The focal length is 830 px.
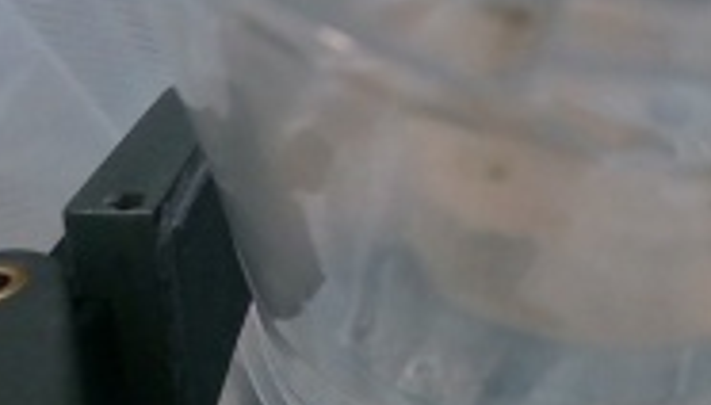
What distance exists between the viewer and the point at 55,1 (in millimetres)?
226

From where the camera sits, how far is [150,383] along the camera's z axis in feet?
0.265

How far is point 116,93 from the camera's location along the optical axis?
0.822 feet

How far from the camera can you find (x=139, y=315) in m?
0.079

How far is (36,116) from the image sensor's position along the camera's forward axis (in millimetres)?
218

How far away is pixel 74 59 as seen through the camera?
232 mm

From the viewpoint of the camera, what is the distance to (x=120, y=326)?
0.080 meters
